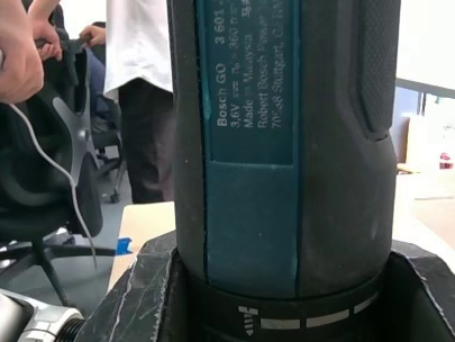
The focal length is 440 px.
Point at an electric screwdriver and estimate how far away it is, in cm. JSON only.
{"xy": [284, 12], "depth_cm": 5.8}
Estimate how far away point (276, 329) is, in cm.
7.1
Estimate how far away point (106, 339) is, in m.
0.061
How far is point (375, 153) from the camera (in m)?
0.066
